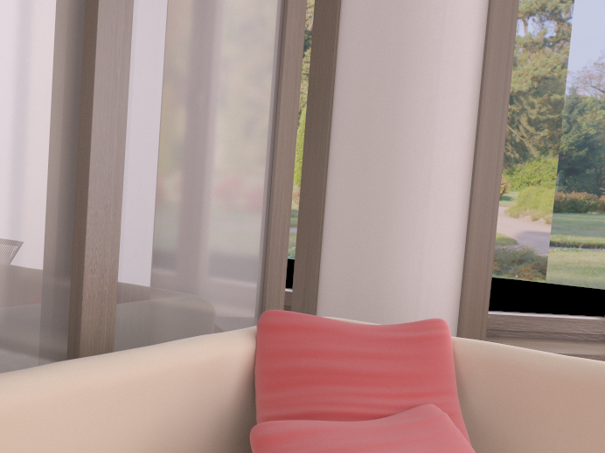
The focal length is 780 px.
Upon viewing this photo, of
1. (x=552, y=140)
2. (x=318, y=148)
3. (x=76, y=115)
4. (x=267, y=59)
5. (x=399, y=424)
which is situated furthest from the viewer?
(x=552, y=140)

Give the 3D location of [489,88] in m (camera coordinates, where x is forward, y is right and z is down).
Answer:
(3.20, 0.77, -0.57)

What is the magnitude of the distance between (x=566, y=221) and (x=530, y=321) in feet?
1.69

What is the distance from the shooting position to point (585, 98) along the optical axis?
145 inches

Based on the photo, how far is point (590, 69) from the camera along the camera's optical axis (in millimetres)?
3689

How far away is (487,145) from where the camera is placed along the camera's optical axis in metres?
3.21

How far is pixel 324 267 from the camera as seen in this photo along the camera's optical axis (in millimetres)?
3461

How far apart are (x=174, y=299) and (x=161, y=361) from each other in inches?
16.3

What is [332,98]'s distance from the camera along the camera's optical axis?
344 centimetres

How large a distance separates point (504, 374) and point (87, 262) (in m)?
0.97

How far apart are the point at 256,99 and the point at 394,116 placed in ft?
4.23

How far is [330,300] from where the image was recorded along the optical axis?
11.3 ft

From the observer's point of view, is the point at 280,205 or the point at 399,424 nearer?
the point at 399,424

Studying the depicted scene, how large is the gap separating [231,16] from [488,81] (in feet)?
5.01

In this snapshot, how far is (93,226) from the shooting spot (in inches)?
64.2

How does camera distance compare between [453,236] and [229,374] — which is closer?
[229,374]

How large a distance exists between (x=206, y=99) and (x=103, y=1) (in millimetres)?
397

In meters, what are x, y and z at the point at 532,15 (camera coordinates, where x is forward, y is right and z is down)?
(3.63, 1.07, -0.98)

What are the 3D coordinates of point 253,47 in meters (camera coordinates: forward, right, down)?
(2.09, -0.13, -0.47)

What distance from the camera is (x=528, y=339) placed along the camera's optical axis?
143 inches

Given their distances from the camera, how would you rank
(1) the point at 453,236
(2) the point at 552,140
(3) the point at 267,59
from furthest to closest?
(2) the point at 552,140, (1) the point at 453,236, (3) the point at 267,59

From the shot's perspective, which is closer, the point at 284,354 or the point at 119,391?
the point at 119,391

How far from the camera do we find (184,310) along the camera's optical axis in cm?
193
